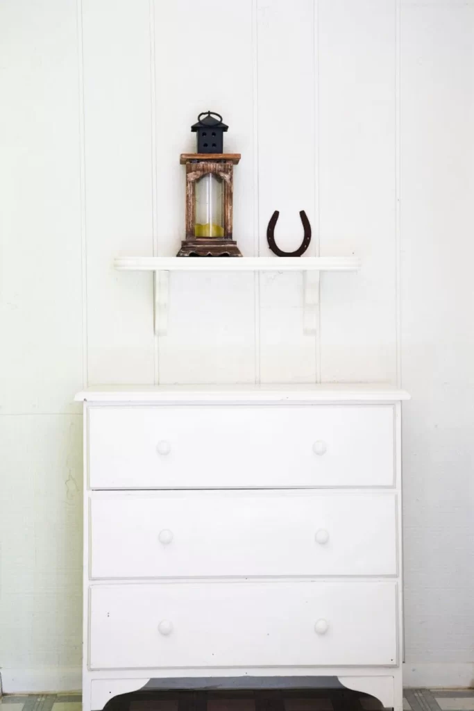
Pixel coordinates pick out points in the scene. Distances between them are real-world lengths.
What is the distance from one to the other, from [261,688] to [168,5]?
2.12 meters

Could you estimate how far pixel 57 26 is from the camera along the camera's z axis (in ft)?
6.77

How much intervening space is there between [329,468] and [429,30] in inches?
54.0

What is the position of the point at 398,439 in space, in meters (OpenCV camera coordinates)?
(0.44, 0.23, 1.86)

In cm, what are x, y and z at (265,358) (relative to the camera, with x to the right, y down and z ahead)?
(9, 1, 214)

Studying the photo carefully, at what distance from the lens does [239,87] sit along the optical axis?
209cm

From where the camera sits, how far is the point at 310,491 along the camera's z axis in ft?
6.07

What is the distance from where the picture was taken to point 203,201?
2.02m

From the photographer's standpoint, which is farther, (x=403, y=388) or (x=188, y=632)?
(x=403, y=388)

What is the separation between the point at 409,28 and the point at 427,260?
0.71 m

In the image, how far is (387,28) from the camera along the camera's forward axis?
210 cm

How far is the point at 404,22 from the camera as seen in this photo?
6.89ft

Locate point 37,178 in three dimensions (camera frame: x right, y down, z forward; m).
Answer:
(-0.61, -0.54, 2.08)

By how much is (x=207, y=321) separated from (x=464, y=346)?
813mm

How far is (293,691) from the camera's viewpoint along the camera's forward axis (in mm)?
2111

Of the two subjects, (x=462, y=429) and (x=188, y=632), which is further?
(x=462, y=429)

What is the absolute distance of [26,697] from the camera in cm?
210

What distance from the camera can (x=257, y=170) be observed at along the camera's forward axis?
6.90ft

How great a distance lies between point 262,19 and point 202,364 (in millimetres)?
1071

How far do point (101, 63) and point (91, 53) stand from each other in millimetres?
40
